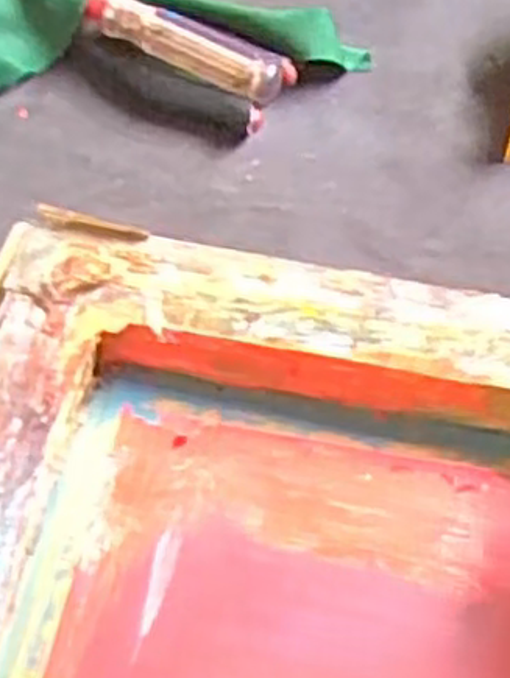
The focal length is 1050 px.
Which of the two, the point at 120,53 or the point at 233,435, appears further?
the point at 120,53

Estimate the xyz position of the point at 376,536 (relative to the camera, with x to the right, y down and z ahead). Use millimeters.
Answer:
(46, 75, 396)

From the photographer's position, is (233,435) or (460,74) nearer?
(233,435)

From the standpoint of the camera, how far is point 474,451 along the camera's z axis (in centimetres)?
41.8

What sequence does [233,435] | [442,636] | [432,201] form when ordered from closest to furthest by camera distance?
[442,636] < [233,435] < [432,201]

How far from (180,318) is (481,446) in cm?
12.9

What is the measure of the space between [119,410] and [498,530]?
0.509 ft

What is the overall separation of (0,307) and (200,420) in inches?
3.56

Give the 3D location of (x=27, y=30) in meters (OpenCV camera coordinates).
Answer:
(-0.105, -0.142, 0.499)

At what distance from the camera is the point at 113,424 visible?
1.374 feet

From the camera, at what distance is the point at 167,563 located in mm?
391

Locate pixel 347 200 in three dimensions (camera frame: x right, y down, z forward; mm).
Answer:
(41, -61, 473)

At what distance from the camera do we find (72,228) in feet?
1.42

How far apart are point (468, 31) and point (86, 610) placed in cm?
32.7

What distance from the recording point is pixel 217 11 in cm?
49.6

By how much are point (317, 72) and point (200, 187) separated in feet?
0.27

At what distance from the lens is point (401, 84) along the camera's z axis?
0.50 m

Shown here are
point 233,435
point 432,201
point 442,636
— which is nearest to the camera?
point 442,636

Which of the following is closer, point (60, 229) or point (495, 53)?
point (60, 229)

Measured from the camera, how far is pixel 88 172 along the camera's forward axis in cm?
47.7

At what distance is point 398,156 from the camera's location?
48.6 centimetres

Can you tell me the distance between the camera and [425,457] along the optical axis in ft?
1.35

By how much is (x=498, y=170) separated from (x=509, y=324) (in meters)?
0.10
